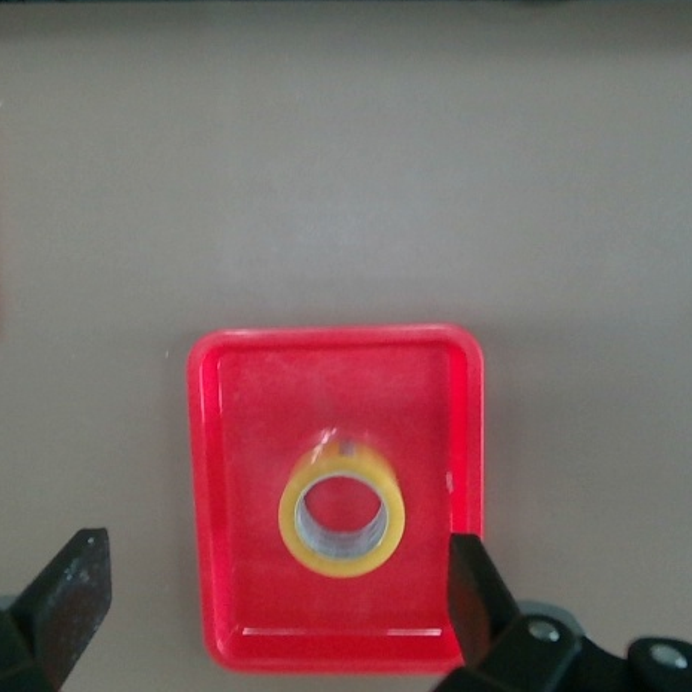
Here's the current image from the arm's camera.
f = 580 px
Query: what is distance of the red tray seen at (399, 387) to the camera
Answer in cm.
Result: 55 centimetres
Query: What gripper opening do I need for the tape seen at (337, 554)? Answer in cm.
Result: 11 centimetres
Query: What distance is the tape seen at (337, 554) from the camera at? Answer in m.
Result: 0.53 metres
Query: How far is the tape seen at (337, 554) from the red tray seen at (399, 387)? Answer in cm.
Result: 16 centimetres
